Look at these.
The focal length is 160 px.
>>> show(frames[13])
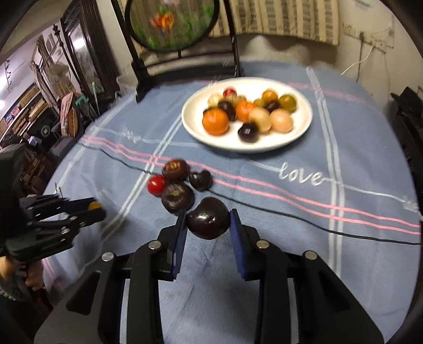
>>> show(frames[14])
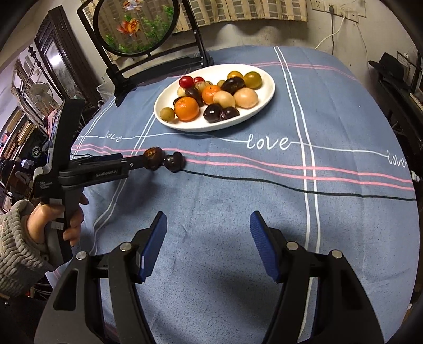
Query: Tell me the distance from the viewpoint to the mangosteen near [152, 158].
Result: 252 mm
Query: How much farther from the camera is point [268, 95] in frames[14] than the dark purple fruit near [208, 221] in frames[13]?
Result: 140 mm
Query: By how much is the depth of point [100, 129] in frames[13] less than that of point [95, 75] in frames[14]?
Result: 704 mm
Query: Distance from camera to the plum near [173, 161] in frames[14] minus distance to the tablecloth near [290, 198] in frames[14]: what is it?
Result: 68 mm
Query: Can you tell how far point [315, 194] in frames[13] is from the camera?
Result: 184 mm
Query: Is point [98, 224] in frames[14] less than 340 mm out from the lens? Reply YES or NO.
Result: YES
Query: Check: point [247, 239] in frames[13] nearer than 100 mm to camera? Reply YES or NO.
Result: YES
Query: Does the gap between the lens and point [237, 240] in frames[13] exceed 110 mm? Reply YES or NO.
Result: NO
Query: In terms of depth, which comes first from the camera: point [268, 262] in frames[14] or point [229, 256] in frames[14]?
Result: Point [268, 262] in frames[14]
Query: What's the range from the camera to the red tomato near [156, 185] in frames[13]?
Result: 229 mm
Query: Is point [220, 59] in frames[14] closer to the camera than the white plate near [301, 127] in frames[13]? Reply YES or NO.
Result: NO
